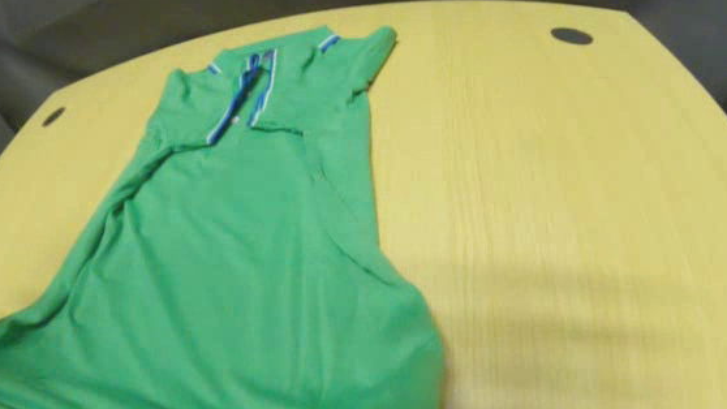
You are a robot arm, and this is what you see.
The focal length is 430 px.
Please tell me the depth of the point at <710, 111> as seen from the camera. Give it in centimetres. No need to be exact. About 33 cm.
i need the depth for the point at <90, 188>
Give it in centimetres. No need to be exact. About 39 cm.
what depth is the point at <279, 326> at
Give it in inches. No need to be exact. About 9 in.
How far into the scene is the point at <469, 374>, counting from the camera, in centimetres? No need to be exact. About 20 cm.
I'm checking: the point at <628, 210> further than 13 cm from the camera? Yes.
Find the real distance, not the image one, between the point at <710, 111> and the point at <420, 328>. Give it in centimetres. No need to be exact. About 42 cm.
